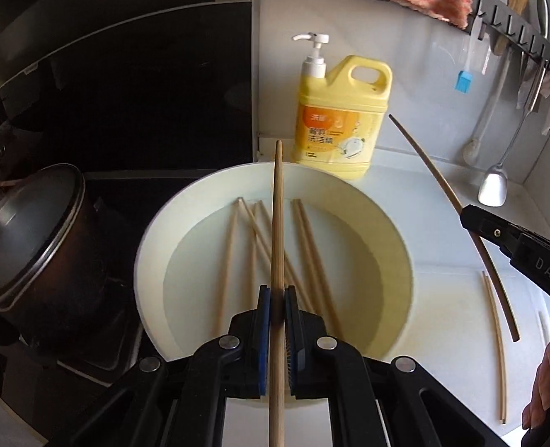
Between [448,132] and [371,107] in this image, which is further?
[448,132]

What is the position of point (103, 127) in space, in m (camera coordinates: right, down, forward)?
(-0.313, -0.178, 0.363)

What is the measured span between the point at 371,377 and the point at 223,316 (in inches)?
8.12

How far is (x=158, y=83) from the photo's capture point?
312 millimetres

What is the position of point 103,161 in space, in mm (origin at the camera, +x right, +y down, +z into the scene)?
(-348, -127, 420)

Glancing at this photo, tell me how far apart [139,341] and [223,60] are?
37.0cm

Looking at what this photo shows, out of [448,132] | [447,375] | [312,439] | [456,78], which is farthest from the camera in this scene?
[448,132]

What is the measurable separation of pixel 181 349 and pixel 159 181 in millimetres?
312

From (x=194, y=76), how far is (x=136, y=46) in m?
0.11

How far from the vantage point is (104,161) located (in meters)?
0.42

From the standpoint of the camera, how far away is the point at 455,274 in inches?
11.85

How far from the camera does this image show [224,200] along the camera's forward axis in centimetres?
34.5

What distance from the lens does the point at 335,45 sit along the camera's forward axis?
0.33 m

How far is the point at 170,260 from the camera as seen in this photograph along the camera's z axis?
0.29m

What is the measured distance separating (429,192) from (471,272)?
19.3cm

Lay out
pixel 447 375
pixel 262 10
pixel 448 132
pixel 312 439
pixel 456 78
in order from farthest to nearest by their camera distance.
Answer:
pixel 448 132
pixel 456 78
pixel 262 10
pixel 447 375
pixel 312 439

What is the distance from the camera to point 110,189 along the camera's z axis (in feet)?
1.37

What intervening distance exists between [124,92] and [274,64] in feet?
0.82

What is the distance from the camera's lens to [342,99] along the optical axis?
0.32 metres

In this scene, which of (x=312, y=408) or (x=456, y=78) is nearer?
(x=312, y=408)

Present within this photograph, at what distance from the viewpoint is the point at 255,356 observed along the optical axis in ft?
0.24

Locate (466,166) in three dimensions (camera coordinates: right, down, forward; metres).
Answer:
(0.442, -0.134, 0.456)
